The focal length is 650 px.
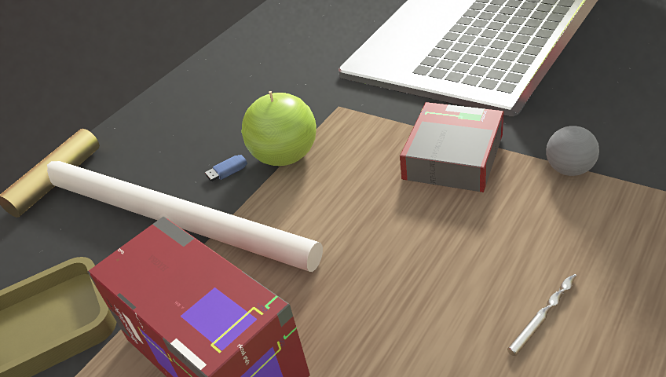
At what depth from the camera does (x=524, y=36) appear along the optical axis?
28.68 inches

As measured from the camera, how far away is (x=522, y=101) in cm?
62.4

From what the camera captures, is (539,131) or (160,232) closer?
(160,232)

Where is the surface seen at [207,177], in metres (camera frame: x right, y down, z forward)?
(-0.123, -0.010, 0.639)

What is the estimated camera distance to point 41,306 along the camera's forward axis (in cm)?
53.8

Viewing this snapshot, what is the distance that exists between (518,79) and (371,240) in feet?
0.837

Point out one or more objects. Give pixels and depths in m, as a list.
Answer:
- box (452,146): 0.573 m
- plug (226,168): 0.630 m

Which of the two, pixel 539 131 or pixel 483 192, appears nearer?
pixel 483 192

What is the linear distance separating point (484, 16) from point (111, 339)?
0.547m

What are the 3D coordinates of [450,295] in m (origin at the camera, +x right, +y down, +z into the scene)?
(0.088, 0.081, 0.490)

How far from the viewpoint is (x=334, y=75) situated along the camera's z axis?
74.7 cm

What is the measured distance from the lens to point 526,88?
61.2cm

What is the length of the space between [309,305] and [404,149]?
169 mm

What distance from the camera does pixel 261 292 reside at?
41.1 centimetres

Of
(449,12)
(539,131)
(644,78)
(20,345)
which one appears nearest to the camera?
(20,345)

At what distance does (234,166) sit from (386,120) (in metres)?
0.161

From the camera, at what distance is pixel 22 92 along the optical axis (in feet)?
8.675

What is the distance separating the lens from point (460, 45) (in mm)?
733
